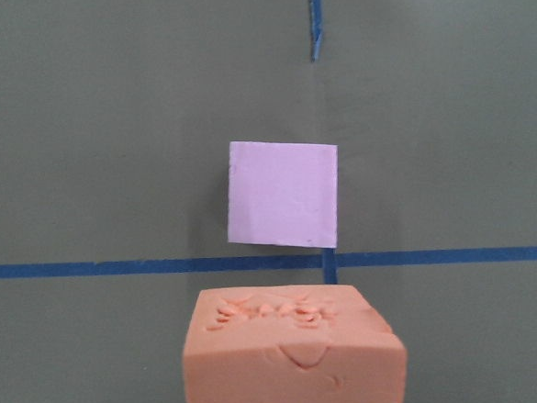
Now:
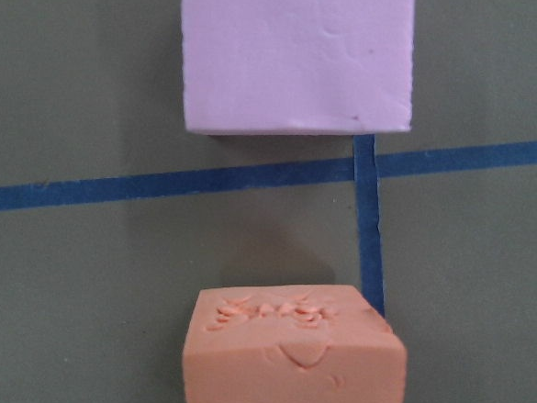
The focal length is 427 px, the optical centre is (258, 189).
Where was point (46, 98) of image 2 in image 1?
[149, 213]
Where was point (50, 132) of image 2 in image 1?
[150, 232]
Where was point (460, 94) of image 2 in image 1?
[385, 220]
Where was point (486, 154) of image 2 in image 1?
[402, 256]
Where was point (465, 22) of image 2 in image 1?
[388, 179]
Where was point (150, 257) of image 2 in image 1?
hidden
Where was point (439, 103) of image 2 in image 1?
[373, 225]
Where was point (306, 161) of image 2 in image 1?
[293, 255]
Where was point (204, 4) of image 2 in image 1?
[240, 186]
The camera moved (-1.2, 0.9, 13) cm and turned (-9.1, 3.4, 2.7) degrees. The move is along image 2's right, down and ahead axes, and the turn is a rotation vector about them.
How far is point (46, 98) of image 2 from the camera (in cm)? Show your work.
Same point in image 1: (149, 213)
Lens distortion: small
Corrected for the turn = (149, 213) rotated by (9.1, -3.4, -2.7) degrees = (121, 151)
Parallax in x = 121 − 46 = 75 px
Pixels from centre = 121 − 258 = -137 px
Depth = (focal length × move right − pixels from centre × move ahead) ÷ parallax = (427 × (-1.2) − (-137) × 13) ÷ 75 = (-512.4 − (-1781)) ÷ 75 = 1268.6 ÷ 75 = 16.9 cm
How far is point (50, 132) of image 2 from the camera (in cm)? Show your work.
Same point in image 1: (150, 232)
Lens distortion: small
Corrected for the turn = (150, 232) rotated by (9.1, -3.4, -2.7) degrees = (124, 170)
Parallax in x = 124 − 50 = 74 px
Pixels from centre = 124 − 258 = -134 px
Depth = (focal length × move right − pixels from centre × move ahead) ÷ parallax = (427 × (-1.2) − (-134) × 13) ÷ 74 = (-512.4 − (-1742)) ÷ 74 = 1229.6 ÷ 74 = 16.6 cm
